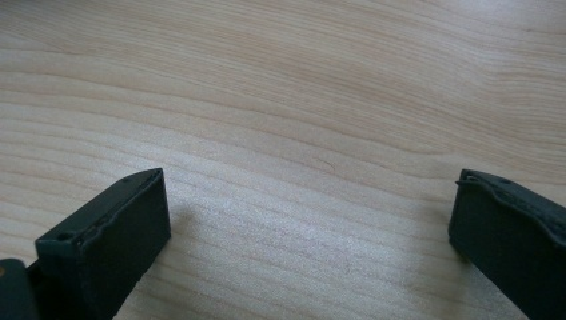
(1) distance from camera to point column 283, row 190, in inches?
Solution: 4.0 in
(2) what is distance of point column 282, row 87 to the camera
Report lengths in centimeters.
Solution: 12.2 cm
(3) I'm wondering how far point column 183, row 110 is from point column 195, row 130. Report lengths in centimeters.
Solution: 1.1 cm
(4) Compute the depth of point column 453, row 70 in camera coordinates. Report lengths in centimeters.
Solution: 12.6 cm
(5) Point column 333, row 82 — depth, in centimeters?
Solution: 12.3 cm
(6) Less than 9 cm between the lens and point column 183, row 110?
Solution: no
